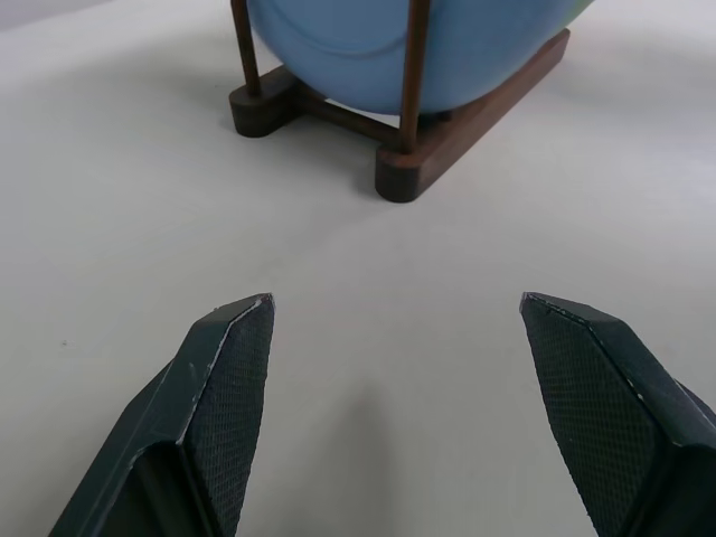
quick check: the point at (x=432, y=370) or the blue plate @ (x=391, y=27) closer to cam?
the point at (x=432, y=370)
